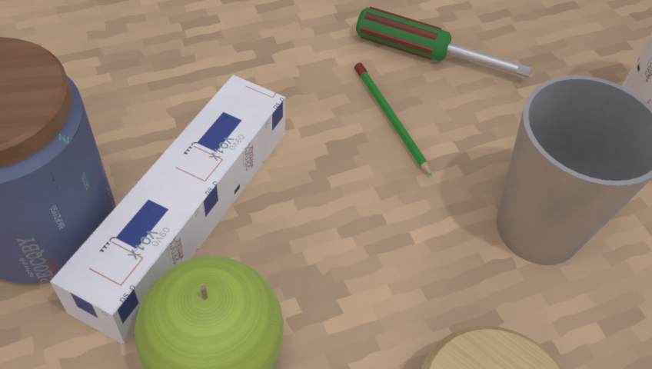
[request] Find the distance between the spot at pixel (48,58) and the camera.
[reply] Approx. 35.5 centimeters
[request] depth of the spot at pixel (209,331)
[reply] Approx. 32.6 centimeters
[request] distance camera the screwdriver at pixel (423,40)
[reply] Approx. 53.4 centimeters
